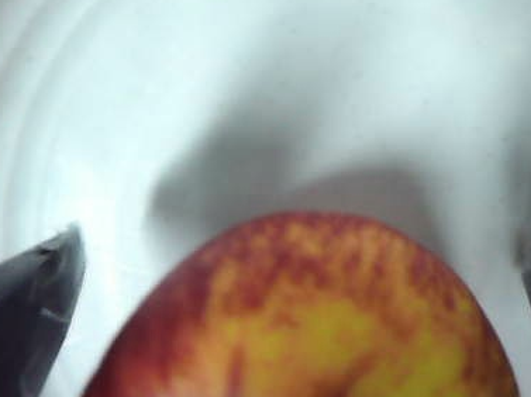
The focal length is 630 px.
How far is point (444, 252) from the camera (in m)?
0.138
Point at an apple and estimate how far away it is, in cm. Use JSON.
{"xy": [313, 337], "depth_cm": 7.9}
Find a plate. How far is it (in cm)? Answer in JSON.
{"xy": [444, 13], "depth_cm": 13.2}
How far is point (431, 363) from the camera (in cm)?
8.1
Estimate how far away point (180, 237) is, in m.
0.145
